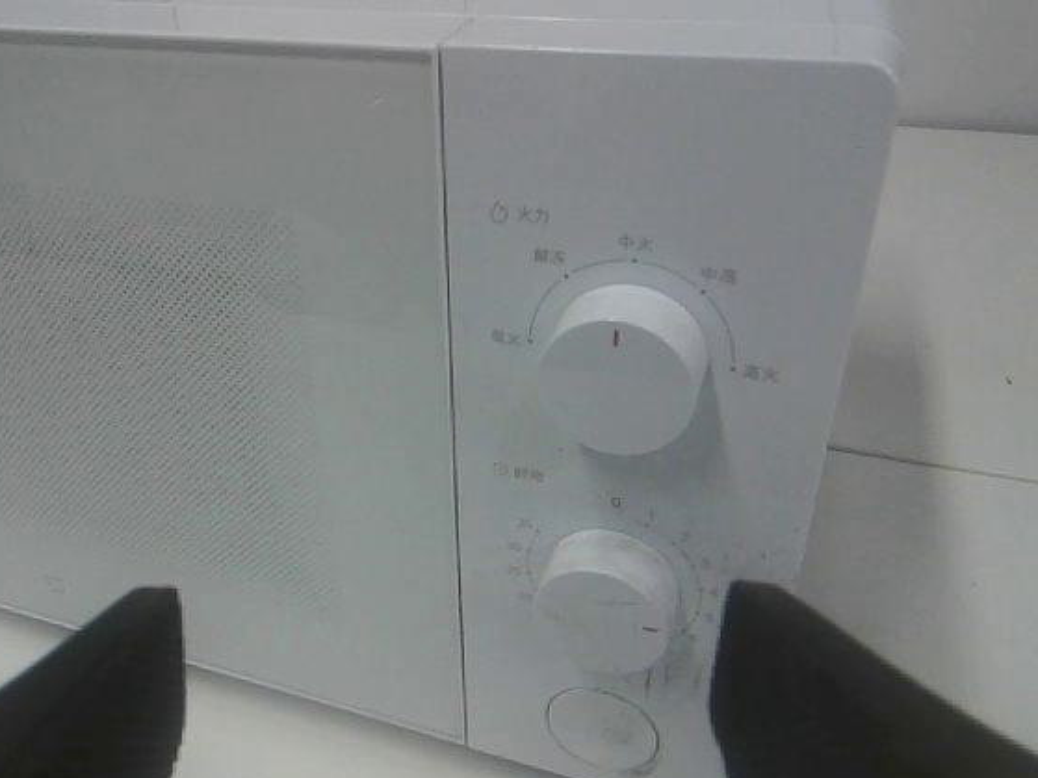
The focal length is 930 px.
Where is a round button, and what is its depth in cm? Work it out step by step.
Location: (602, 728)
Opposite edges: (549, 708), (656, 751)
Apparent size = √((656 - 549)² + (751 - 708)²) = 115 px
Physical size ≈ 3.6 cm
Depth = focal length × physical size / apparent size = 930 × 3.6 / 115 = 29.1 cm
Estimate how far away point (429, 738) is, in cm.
35.8
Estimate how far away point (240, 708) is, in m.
0.373
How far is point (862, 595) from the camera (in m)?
0.419
